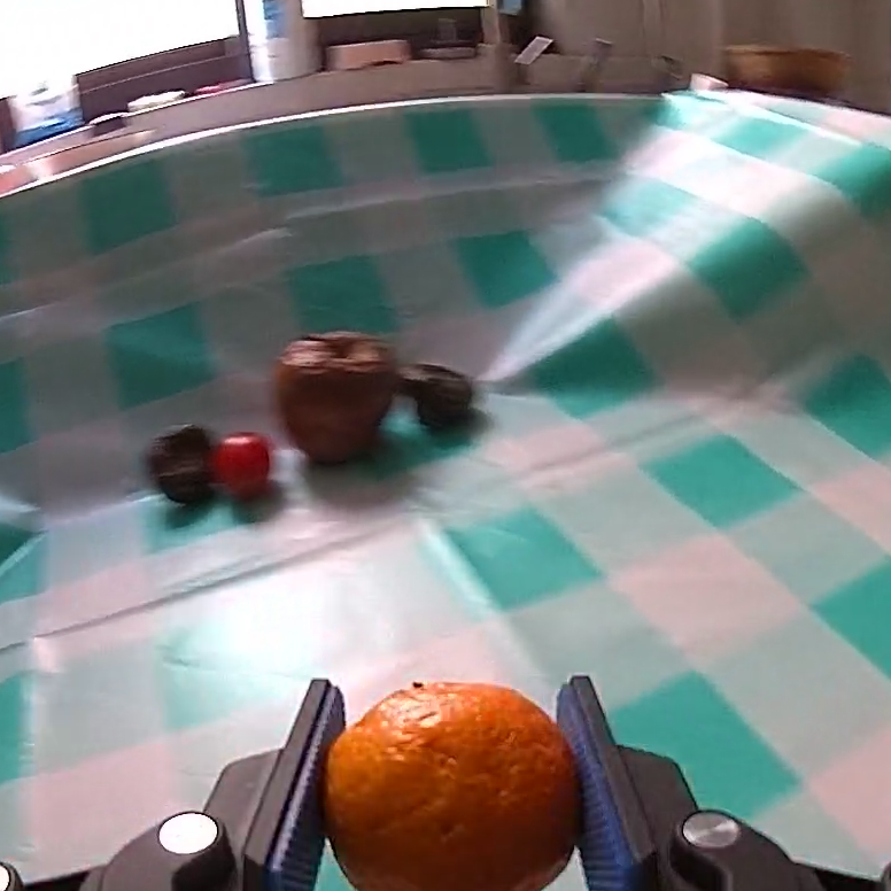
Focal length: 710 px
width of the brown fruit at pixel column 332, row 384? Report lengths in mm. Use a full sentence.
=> The real-world width of the brown fruit at pixel column 332, row 384 is close to 58 mm.
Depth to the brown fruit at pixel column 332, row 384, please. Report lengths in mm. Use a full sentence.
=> Looking through the camera, the brown fruit at pixel column 332, row 384 is about 330 mm away.
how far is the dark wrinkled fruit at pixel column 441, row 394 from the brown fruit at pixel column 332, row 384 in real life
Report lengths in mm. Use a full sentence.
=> The actual distance between the brown fruit at pixel column 332, row 384 and the dark wrinkled fruit at pixel column 441, row 394 is close to 65 mm.
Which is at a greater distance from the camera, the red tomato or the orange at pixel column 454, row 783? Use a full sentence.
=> Comparing the red tomato with the orange at pixel column 454, row 783, the object at greater depth is the red tomato.
